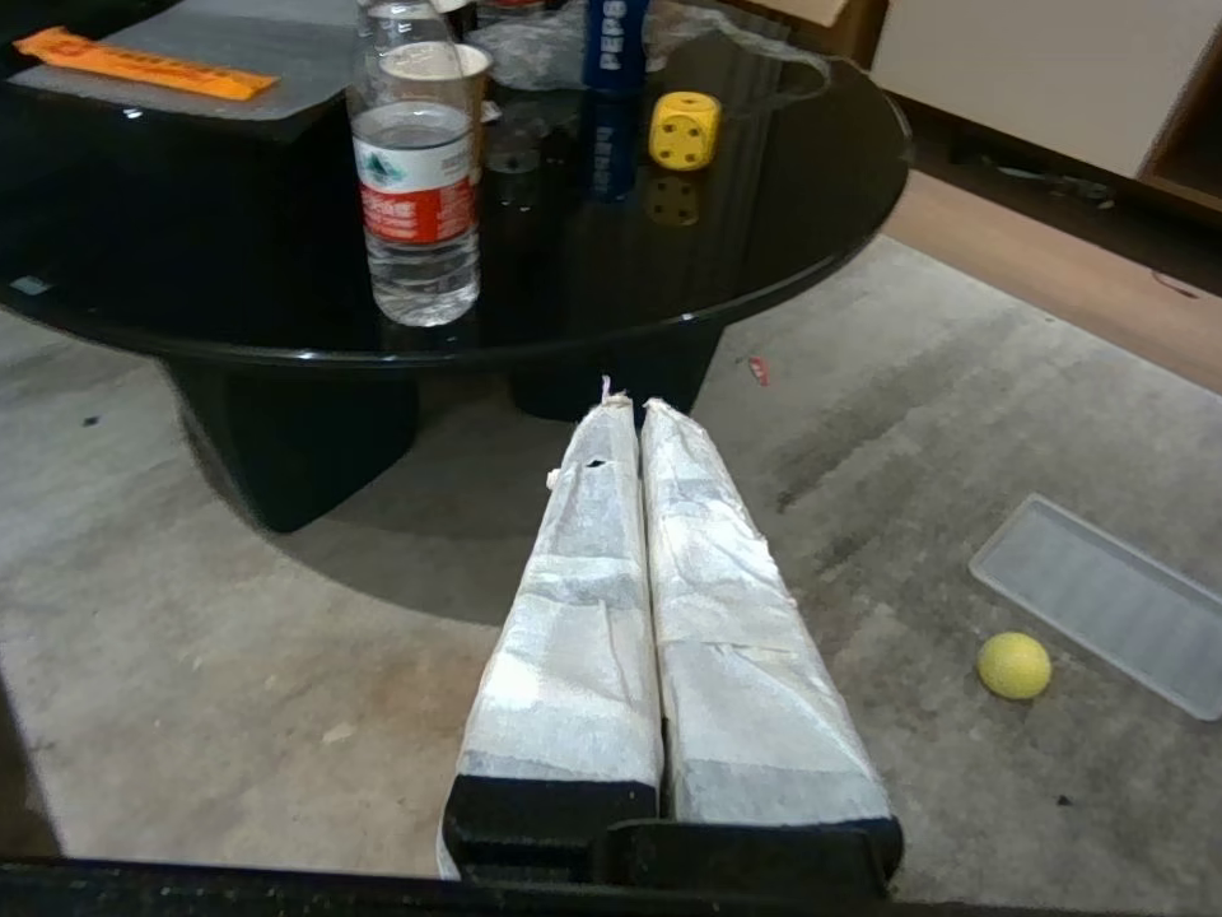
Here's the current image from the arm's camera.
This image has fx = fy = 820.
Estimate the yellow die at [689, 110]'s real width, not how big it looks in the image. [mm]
54 millimetres, roughly.
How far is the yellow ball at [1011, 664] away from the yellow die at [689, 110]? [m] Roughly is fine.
Close to 0.61 metres.
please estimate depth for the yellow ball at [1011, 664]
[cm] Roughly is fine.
Estimated at 80 centimetres.
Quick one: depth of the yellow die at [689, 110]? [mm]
Roughly 674 millimetres from the viewpoint.
